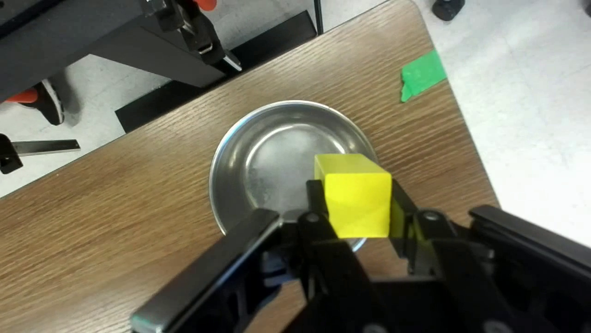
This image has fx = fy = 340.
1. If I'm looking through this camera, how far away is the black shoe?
90.1 cm.
